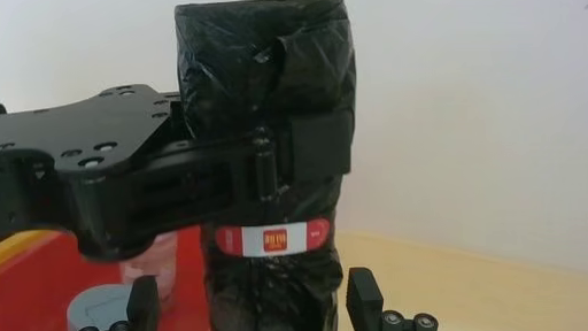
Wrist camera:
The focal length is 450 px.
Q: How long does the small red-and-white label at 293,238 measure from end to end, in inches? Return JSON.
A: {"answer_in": 1.4}
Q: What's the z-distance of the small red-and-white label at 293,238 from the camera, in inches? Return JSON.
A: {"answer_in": 5.6}
